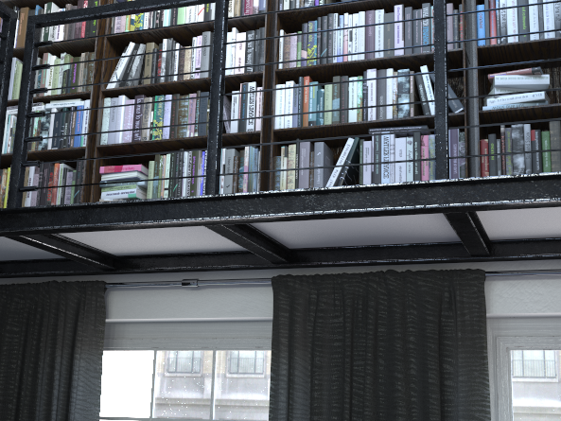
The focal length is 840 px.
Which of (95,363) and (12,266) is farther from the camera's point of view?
(12,266)

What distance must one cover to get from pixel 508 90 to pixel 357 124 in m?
0.64

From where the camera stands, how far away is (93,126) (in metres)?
4.10

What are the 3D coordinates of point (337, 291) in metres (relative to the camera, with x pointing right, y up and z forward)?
(0.25, -0.35, 3.64)

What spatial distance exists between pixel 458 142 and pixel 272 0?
1.17m

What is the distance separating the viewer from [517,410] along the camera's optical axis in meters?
3.51

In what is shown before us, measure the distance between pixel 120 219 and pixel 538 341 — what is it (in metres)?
1.80

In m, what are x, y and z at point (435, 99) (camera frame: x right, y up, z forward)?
(0.52, 0.37, 2.82)

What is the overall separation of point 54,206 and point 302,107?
1.18 m

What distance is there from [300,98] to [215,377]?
4.52 ft

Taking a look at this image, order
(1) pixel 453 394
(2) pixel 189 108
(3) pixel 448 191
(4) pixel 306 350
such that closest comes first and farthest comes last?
(3) pixel 448 191 → (1) pixel 453 394 → (4) pixel 306 350 → (2) pixel 189 108

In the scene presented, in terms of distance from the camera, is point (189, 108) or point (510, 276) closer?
point (510, 276)

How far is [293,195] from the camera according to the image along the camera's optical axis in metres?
2.92

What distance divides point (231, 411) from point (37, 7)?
230 cm

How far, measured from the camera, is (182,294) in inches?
158

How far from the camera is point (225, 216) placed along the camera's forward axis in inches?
118

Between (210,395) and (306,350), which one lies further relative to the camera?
(210,395)

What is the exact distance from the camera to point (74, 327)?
404 centimetres

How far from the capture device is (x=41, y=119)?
4.22 meters

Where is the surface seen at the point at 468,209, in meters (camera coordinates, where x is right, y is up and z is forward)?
(0.61, 0.00, 2.72)

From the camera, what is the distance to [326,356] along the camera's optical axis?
3.59 metres

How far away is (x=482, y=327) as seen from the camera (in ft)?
11.2

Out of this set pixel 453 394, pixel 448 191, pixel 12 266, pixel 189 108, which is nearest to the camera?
pixel 448 191
